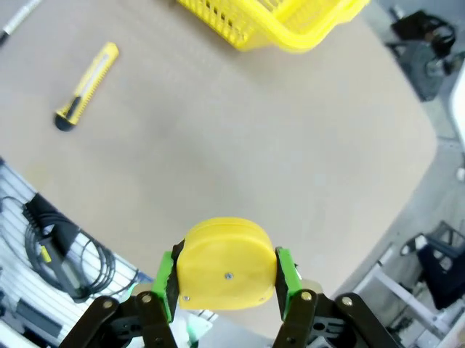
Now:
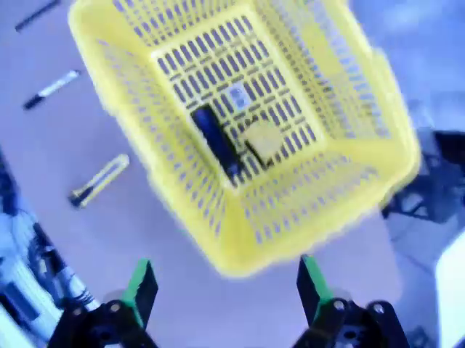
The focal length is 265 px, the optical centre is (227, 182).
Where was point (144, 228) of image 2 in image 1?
[154, 121]
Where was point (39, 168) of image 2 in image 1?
[12, 111]
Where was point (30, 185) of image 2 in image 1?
[4, 137]
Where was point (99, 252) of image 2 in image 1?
[104, 181]
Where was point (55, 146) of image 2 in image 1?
[27, 75]
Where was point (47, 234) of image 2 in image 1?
[35, 190]
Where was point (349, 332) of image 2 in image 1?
on the gripper
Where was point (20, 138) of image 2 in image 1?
out of view
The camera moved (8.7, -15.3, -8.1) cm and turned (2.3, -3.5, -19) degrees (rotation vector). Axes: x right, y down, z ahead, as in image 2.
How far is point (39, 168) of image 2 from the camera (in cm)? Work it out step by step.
In image 1: (12, 111)
Lens distortion: too large to triangulate
Estimated depth ~ 37.5 cm
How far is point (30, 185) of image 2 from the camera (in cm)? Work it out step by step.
In image 1: (4, 137)
Lens distortion: too large to triangulate
Estimated depth ~ 37.9 cm
